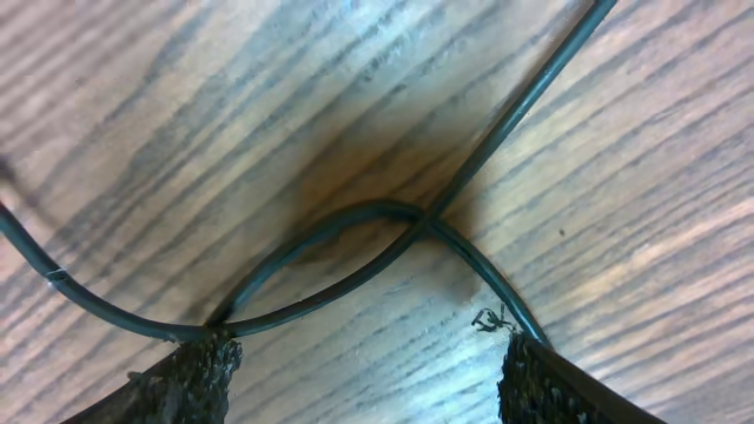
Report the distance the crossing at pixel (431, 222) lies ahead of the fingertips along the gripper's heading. 2.5 cm
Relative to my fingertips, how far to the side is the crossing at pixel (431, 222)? right: 1.6 cm
